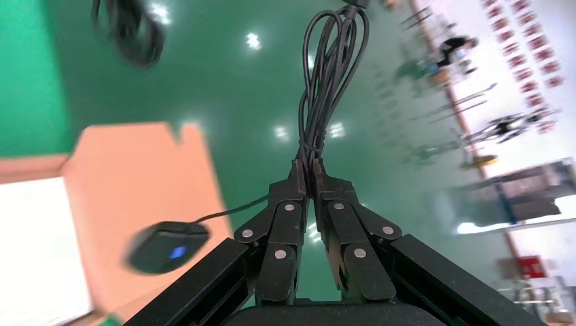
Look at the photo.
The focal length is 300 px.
How wide does the mouse @ column 166, row 244 measure? In centimeters, please. 11.0
